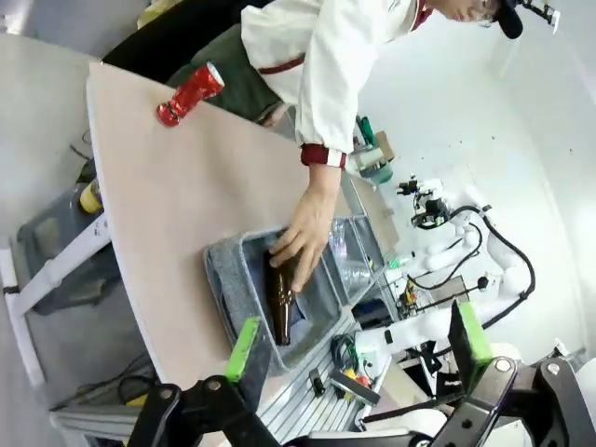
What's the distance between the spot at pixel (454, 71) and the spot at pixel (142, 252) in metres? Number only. 3.57
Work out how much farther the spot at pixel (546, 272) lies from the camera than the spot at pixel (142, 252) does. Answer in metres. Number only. 2.41
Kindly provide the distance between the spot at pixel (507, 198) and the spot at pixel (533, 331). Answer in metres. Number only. 1.46
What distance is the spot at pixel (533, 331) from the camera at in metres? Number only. 2.89
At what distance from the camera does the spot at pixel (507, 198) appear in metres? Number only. 3.04
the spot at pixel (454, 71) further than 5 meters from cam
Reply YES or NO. NO
